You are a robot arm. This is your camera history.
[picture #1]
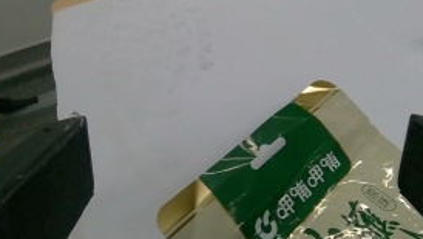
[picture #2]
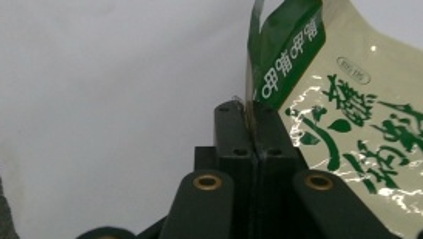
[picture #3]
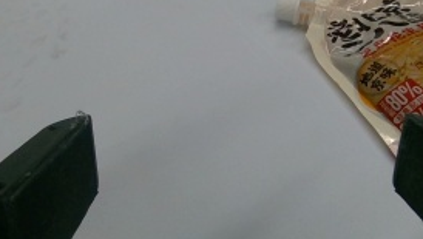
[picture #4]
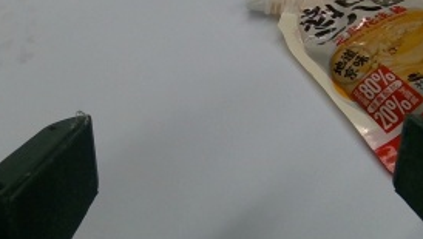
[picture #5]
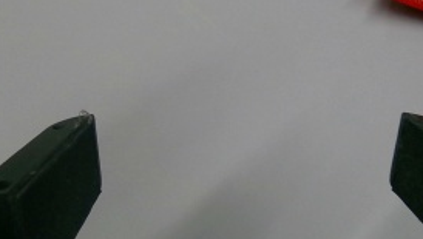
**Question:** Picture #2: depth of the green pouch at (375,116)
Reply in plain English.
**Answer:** Approximately 15.4 cm.

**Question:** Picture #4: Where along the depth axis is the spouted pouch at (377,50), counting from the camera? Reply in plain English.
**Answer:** It's roughly 18.2 cm from the lens.

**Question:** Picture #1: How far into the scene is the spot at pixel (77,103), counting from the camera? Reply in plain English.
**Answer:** It's roughly 25.3 cm from the lens.

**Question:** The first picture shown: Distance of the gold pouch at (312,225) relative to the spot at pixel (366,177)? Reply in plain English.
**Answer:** Looks like 4.3 cm.

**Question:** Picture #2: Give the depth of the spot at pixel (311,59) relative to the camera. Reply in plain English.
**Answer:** 16.9 cm or so.

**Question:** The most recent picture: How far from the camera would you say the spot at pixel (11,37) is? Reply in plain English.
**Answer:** I'd say 21.6 cm.

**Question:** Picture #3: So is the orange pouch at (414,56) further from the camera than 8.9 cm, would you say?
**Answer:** Yes

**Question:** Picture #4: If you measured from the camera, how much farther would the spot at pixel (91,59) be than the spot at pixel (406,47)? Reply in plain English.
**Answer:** By about 6.1 cm.

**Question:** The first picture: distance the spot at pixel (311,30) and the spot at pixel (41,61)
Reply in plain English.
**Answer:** They're about 137.5 cm apart.

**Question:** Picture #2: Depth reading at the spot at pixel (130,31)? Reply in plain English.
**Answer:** I'd estimate 18.3 cm.

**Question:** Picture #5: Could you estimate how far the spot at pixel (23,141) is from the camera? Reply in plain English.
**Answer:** Around 17.1 cm.

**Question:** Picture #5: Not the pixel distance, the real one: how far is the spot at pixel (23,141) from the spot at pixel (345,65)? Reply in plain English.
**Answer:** Estimated: 17.8 cm.

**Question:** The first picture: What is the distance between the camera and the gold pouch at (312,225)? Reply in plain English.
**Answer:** That's 16.8 cm.

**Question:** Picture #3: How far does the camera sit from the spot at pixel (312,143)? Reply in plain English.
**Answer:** The camera is 18.3 cm from the spot at pixel (312,143).

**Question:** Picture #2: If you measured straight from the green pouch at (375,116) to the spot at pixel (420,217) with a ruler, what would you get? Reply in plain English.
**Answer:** That's roughly 5.1 cm.

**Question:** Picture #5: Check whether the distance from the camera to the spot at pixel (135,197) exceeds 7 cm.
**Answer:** Yes

